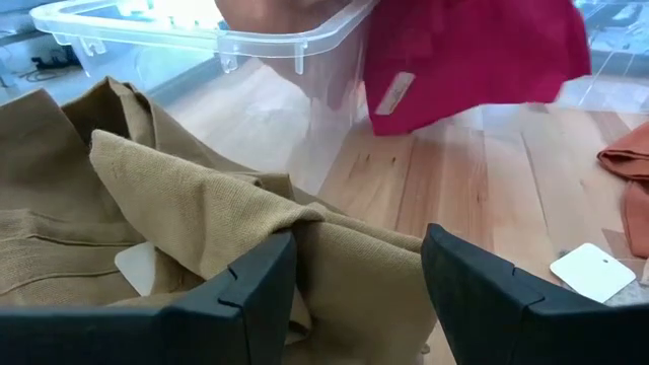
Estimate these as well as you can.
Operator: Camera view: the white tag at (591, 272) left or right of the gripper?
Robot: right
Operator: Camera view: the tan towel at (154, 196) left or right of the gripper?
Robot: left
Operator: Camera view: the smooth rust-orange cloth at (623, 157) left or right of the gripper?
Robot: right
Operator: Going 20 centimeters along the direction the fingers point: short of the white tag at (591, 272) still? Return a boolean.
Robot: false
Operator: How much approach distance remains between the fingertips and the tan towel at (154, 196) in cm? Digits only.
Robot: 3.0
Operator: Can you tell how far the smooth rust-orange cloth is from the camera in cm? Digits only.
Robot: 33.8
